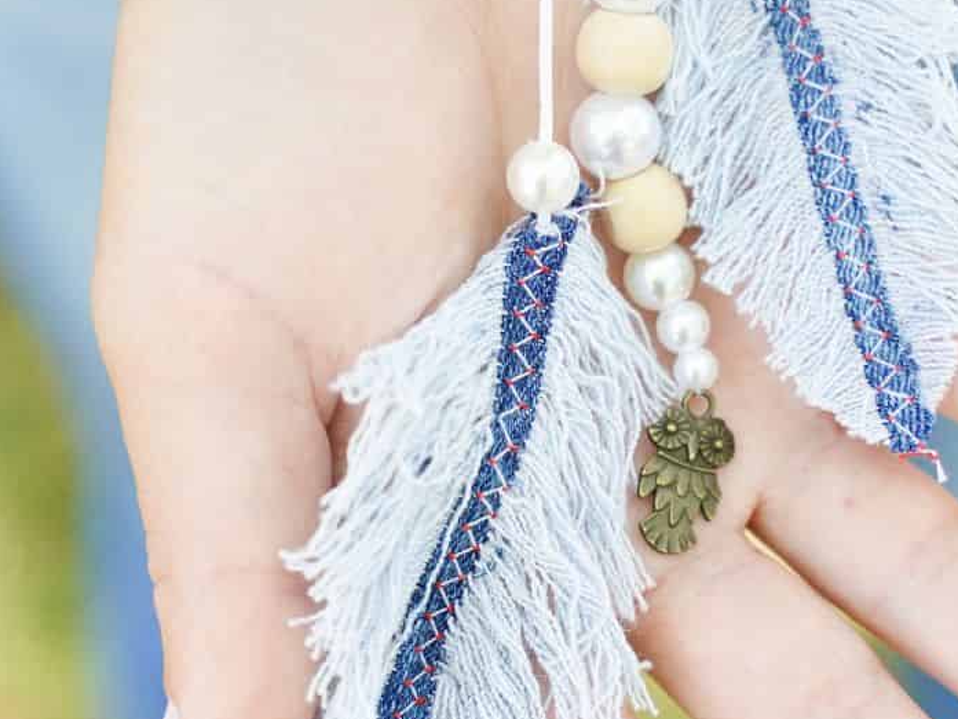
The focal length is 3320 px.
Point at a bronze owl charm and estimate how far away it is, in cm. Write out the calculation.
Pixel: (683, 477)
Endpoints: (662, 551), (708, 408)
Apparent size = √((708 - 662)² + (551 - 408)²) = 150 px
Actual size ≈ 1.8 cm
Distance = focal length × actual size / apparent size = 3320 × 1.8 / 150 = 39.8 cm
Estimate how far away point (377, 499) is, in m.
0.37
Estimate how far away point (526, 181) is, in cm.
37.7
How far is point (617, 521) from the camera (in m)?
0.39
